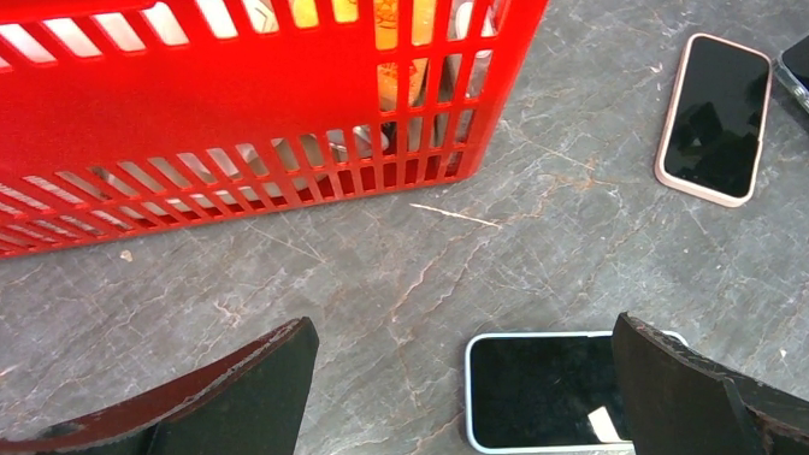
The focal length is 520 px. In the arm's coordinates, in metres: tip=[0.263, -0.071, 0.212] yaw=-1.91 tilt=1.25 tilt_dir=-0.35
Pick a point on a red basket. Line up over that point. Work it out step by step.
Red basket: at (148, 133)
Going straight down, the gripper lands at: (457, 406)
Gap right in the image ≈ -0.148 m
Gap up in the image ≈ 0.110 m
Image right, in the arm's axes = (cos(yaw), sin(yaw)) = (cos(-1.91), sin(-1.91)) = (-0.333, -0.943)
Image up, in the arm's axes = (-sin(yaw), cos(yaw)) = (0.943, -0.333)
Move = gap right × image right + gap up × image up = -0.148 × (-0.333, -0.943) + 0.110 × (0.943, -0.333) = (0.153, 0.103) m
Goal = tip + move = (0.263, -0.071) + (0.153, 0.103) = (0.416, 0.032) m
Length of the move = √(0.153² + 0.103²) = 0.184 m
Already lined up (within 0.02 m)? 0.184 ≥ 0.02, so no
